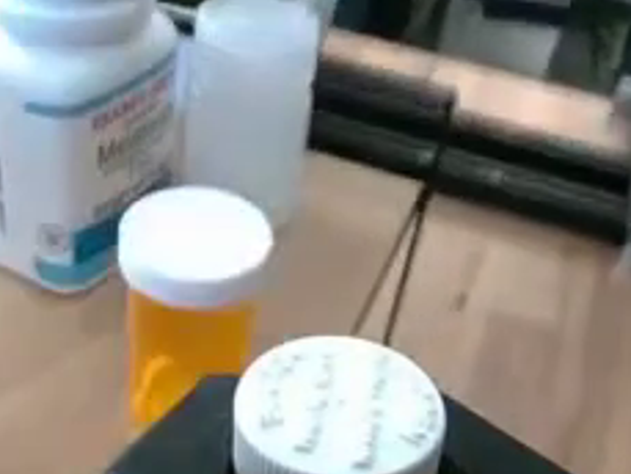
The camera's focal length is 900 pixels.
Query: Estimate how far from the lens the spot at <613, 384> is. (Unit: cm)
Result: 44.2 cm
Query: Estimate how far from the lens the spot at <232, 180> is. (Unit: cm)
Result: 23.5 cm
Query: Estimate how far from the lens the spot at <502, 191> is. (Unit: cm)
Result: 54.6 cm
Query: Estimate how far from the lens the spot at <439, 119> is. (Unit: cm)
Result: 58.8 cm
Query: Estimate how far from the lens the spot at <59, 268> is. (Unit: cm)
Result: 21.5 cm
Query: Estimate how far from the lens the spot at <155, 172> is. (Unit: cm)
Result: 22.8 cm
